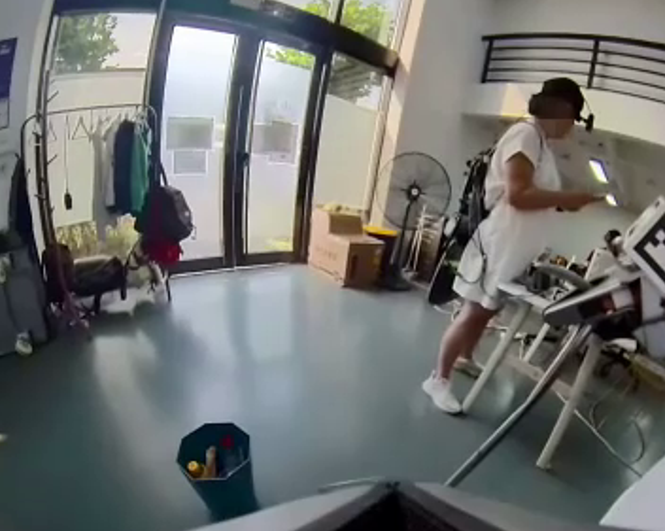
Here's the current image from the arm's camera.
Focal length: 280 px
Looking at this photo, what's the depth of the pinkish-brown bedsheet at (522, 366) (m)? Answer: not found
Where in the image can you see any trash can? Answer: (218, 467)
